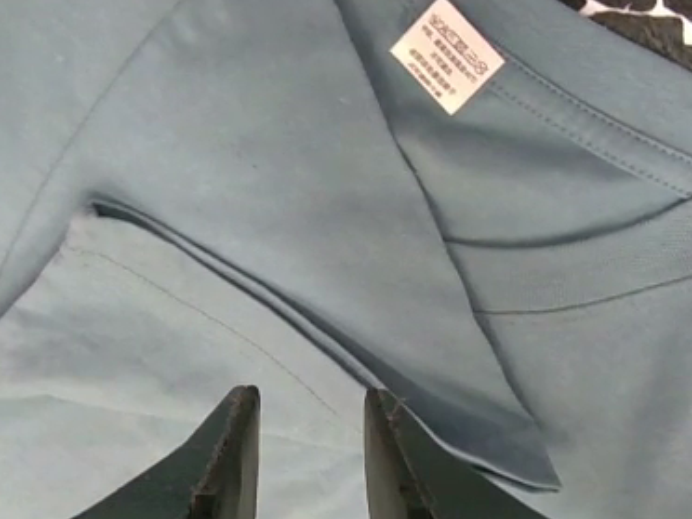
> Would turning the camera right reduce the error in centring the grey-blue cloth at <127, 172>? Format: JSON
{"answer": "no"}
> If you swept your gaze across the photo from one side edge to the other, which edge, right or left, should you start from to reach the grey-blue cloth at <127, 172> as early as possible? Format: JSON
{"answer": "left"}
